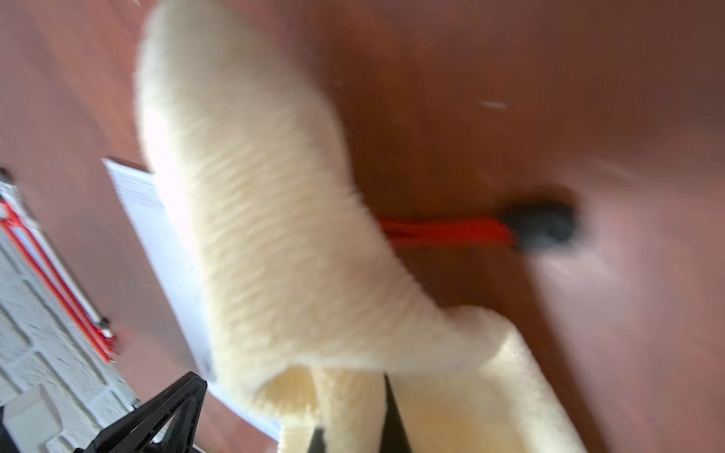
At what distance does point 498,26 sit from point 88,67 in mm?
217

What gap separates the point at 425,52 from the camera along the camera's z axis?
0.087 m

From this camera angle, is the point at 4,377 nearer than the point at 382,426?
No

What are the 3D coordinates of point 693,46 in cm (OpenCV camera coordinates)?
(6.5, -3.3, 6.2)

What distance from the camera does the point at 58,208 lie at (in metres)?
0.330

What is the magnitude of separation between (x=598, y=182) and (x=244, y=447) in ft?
1.450

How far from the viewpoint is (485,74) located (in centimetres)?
8.3

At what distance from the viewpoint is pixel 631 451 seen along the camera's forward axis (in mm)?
117

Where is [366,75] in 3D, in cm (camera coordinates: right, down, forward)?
(0.1, -4.4, 10.0)

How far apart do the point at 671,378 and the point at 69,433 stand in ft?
2.992

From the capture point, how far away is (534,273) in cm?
10.3

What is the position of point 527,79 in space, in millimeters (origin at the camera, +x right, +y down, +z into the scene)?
(41, -34, 78)

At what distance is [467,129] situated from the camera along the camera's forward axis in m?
0.092

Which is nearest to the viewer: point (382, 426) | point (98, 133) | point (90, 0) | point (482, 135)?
point (382, 426)

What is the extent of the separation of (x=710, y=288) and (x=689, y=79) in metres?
0.049

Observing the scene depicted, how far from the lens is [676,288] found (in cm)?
8.4

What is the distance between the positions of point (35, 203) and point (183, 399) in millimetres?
262

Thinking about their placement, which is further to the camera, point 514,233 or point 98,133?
point 98,133

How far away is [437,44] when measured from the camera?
85 mm

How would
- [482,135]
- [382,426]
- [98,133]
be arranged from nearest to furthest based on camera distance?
[382,426] < [482,135] < [98,133]

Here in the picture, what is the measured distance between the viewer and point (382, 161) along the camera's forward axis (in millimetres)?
111

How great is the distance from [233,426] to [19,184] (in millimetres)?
341

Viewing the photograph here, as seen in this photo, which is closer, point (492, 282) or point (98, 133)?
point (492, 282)
